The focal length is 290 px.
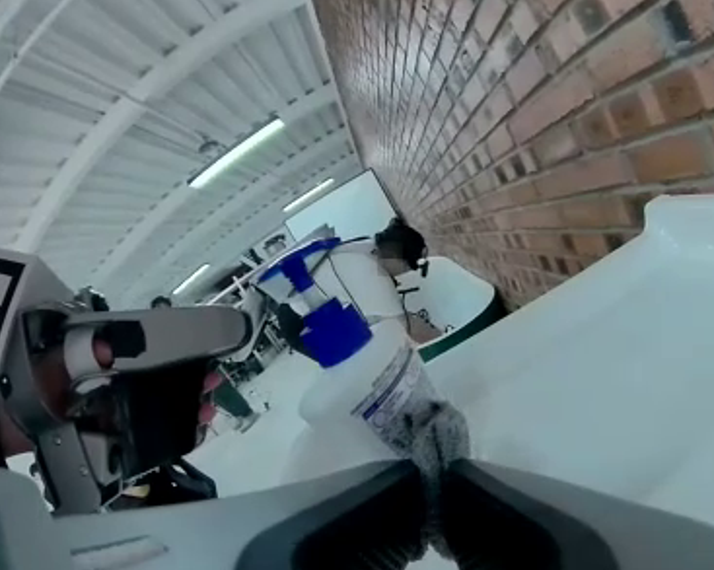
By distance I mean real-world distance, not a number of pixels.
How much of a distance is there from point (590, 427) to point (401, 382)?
0.427ft

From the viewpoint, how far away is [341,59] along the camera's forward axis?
164.8 cm

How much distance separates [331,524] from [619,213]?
47.3 centimetres

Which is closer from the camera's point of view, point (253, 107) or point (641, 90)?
point (641, 90)

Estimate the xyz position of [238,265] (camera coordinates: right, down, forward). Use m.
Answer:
(-1.832, -0.313, 4.644)

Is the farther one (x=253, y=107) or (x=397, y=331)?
(x=253, y=107)

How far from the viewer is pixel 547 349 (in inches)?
8.40

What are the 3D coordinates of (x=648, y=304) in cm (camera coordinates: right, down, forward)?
(24.7, 1.0, 17.3)

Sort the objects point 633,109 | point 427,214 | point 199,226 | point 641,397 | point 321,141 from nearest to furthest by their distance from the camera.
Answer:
point 641,397
point 633,109
point 427,214
point 321,141
point 199,226

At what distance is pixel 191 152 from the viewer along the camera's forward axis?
10.083 feet

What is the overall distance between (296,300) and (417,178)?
1.524 meters

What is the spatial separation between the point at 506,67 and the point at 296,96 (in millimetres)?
3313

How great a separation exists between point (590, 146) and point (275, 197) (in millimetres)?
4306

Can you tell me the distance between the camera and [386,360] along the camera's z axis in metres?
0.130

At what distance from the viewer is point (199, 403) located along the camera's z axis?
0.181 meters

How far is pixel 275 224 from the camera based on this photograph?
439.8cm

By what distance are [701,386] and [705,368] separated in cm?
1.5

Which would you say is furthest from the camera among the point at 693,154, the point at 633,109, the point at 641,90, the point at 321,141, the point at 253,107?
the point at 321,141

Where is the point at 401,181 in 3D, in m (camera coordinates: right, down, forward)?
(0.296, -0.741, 2.065)

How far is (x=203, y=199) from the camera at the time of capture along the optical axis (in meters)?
4.034

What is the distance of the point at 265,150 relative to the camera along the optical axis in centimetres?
377.8

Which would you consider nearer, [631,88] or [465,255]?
[631,88]

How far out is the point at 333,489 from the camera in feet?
0.256
